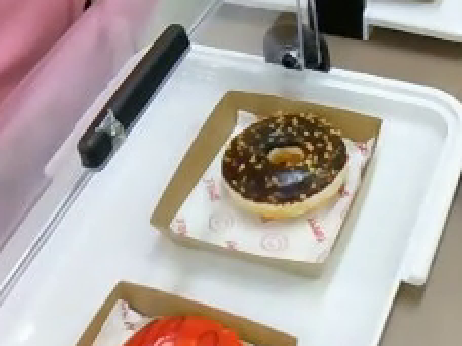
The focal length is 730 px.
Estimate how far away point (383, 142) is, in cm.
57.0
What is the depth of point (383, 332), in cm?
47.0
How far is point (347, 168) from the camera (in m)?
0.543
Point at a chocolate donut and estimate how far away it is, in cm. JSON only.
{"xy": [284, 168], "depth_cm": 53.0}
